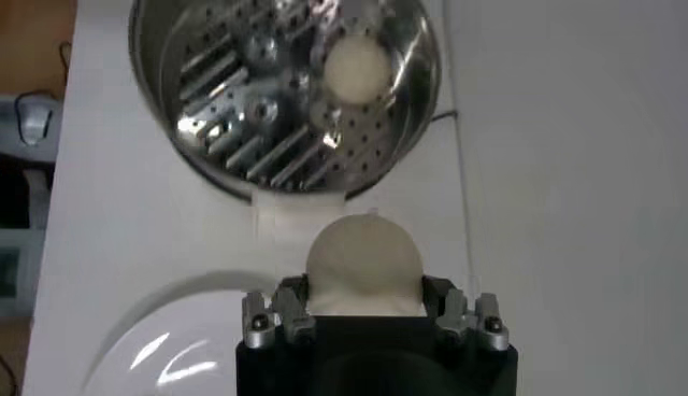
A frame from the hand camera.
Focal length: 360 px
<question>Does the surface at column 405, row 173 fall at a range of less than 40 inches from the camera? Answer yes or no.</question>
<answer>Yes.</answer>
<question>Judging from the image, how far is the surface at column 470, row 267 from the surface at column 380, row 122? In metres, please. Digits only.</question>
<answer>0.286</answer>
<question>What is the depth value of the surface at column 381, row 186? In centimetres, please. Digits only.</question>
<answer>56.3</answer>
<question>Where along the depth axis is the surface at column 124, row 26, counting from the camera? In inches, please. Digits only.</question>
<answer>21.0</answer>
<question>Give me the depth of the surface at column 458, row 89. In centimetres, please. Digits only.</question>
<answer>63.1</answer>
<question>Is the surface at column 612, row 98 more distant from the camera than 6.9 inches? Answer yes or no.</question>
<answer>Yes.</answer>
